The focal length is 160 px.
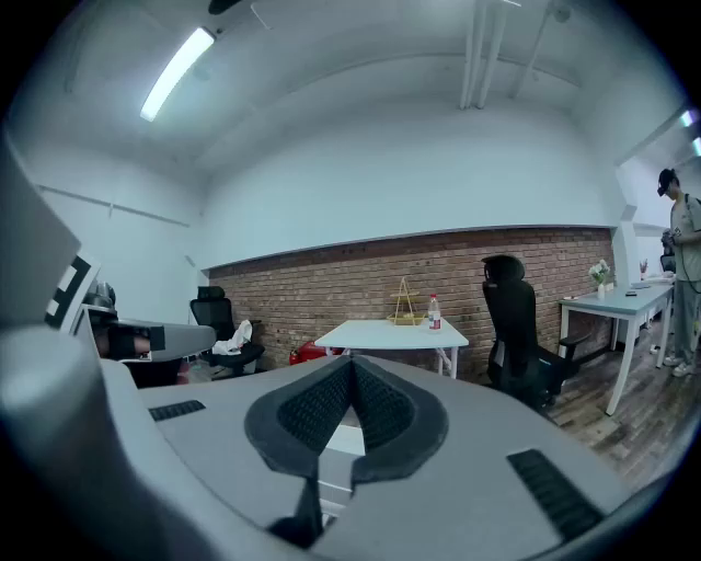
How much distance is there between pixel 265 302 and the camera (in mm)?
1757

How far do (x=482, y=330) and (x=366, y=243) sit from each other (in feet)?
4.047

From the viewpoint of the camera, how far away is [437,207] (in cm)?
115.2

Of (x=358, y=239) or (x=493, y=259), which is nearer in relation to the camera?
(x=493, y=259)

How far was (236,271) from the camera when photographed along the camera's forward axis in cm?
194.6

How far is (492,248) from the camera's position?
1.126 meters

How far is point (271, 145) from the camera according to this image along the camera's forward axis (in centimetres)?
171.9

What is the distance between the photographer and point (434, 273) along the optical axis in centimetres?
126.6

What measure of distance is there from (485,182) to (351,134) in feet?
4.390

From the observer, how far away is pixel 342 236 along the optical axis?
53.97 inches

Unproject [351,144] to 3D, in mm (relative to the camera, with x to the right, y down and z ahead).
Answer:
(-12, -1294, 1381)

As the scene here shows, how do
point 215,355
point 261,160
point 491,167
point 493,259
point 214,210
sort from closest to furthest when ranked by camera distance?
point 493,259 < point 491,167 < point 215,355 < point 261,160 < point 214,210

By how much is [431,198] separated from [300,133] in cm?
171.0

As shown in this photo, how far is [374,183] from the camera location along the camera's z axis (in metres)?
1.303

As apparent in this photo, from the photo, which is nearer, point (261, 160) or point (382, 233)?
point (382, 233)

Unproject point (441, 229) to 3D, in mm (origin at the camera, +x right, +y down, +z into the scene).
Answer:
(677, -350, 1142)

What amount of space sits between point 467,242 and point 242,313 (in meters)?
2.555

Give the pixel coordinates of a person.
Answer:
(680,263)

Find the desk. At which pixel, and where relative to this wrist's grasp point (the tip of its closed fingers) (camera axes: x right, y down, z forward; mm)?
(394, 334), offset (256, 292, 818)
